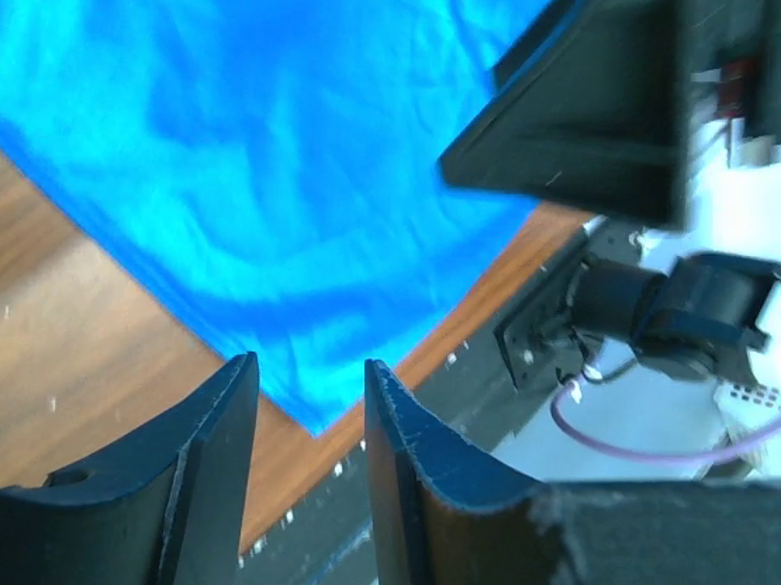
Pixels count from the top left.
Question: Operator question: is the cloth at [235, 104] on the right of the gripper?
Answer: No.

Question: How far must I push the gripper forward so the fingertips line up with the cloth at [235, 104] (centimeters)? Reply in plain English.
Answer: Measured along the approach axis, the fingertips are short of the cloth at [235, 104] by 15 centimeters.

